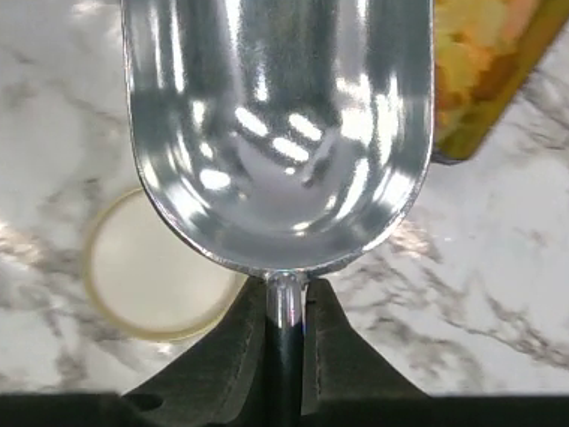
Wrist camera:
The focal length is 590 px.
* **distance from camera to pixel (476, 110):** 33.4 centimetres
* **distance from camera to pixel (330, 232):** 11.3 centimetres
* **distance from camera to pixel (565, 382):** 37.3 centimetres
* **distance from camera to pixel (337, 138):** 11.3 centimetres
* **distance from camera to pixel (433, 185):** 34.9 centimetres
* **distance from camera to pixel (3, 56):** 30.8 centimetres
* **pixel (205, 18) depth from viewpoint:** 11.4 centimetres
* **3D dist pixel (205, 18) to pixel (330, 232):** 4.8 centimetres
